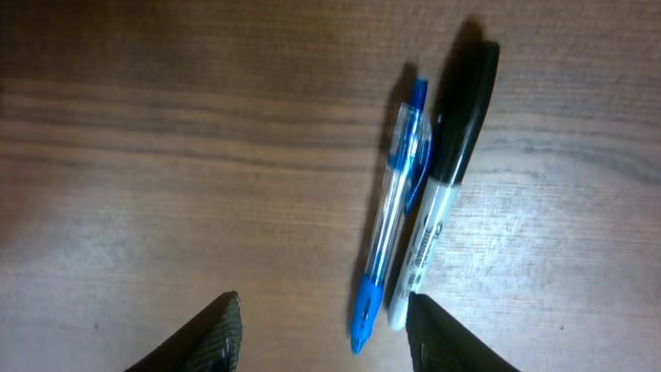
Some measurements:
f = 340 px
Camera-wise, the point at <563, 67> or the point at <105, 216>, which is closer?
The point at <563, 67>

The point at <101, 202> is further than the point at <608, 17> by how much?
4.3 centimetres

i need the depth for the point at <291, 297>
17.7 centimetres

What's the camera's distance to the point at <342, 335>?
18.9 centimetres

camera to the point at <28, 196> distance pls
15.6 centimetres

